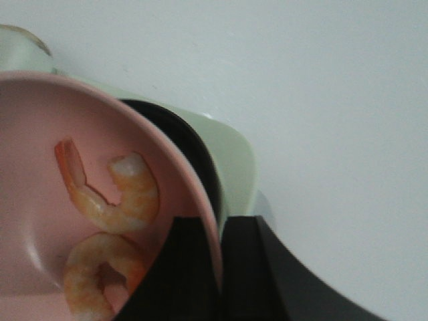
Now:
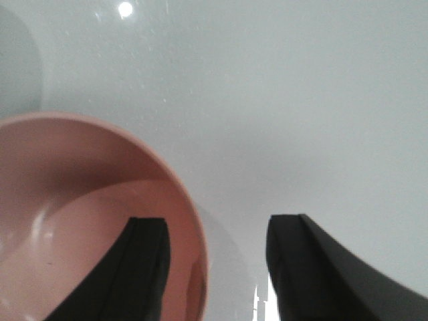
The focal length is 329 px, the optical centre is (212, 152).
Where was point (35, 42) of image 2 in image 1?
[259, 198]
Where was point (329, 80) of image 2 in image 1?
out of view
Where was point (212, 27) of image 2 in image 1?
[394, 209]
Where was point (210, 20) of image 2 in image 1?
[392, 203]
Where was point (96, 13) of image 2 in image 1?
[305, 185]
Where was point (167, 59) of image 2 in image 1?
[358, 227]
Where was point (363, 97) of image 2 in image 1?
out of view
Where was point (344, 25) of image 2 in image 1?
out of view
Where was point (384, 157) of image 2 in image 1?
out of view
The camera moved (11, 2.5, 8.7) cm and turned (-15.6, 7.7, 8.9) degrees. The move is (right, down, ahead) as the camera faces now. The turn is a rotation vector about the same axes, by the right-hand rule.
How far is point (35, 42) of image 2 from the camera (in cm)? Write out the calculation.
Same point in image 1: (259, 198)
Lens distortion: small
With the camera's turn undone = (259, 198) rotated by (15.6, -7.7, -8.9) degrees = (214, 104)
Parallax in x = 214 − 35 = 179 px
Pixels from centre = 214 − 212 = 2 px
Depth = (focal length × move right − pixels from centre × move ahead) / parallax = (329 × 11 − 2 × 8.7) / 179 = (3619 − 17.4) / 179 = 3601.6 / 179 = 20.1 cm
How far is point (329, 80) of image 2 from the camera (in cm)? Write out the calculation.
Same point in image 1: out of view, so can't triangulate
Depth ≈ 19.6 cm
